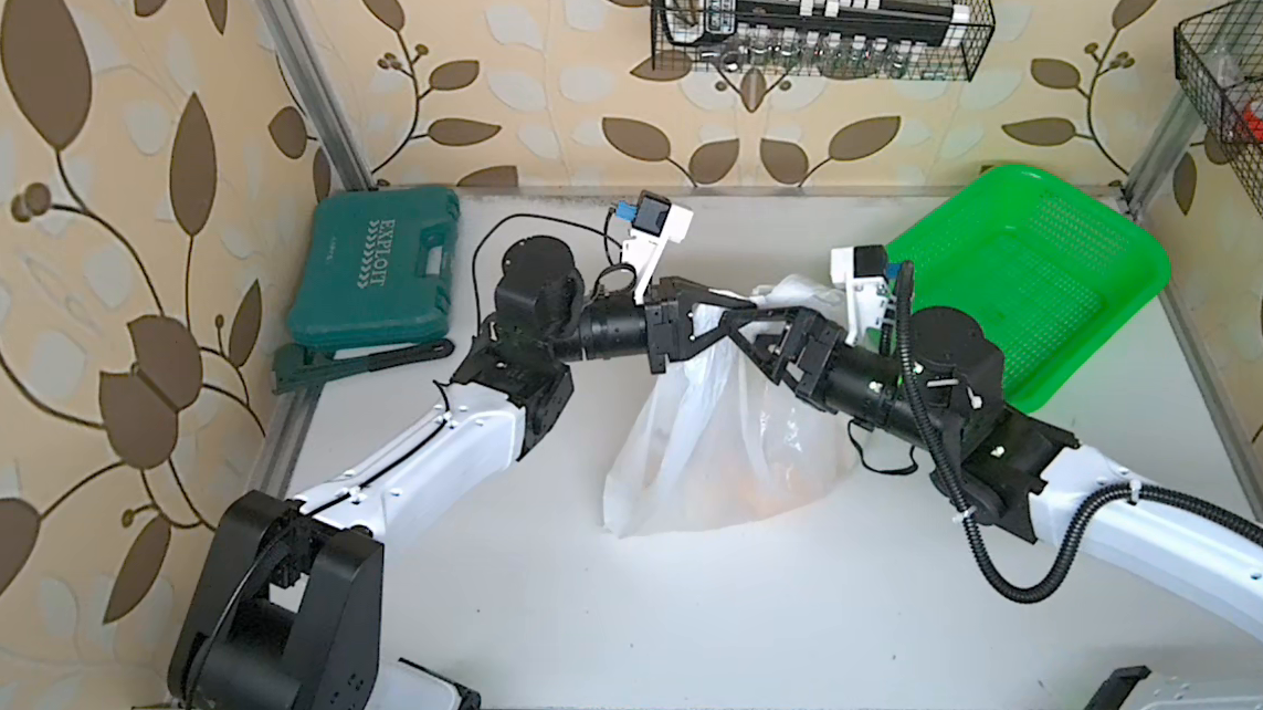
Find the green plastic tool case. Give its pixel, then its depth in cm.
(376, 270), 108.1 cm
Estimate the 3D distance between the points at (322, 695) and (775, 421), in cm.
49.7
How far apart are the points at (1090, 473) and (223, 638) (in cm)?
54.4
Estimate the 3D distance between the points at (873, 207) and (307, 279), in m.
0.807
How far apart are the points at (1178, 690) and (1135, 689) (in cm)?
4.9
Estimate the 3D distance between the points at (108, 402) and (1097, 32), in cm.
119.3
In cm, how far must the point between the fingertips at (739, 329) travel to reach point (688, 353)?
5.7
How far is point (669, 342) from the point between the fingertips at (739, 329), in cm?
9.0
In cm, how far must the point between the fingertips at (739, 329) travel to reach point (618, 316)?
11.7
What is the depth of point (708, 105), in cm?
115.4
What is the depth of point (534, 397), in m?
0.631
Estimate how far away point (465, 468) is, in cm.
56.7
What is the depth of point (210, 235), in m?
0.915
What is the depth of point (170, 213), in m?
0.847
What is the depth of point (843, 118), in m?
1.172
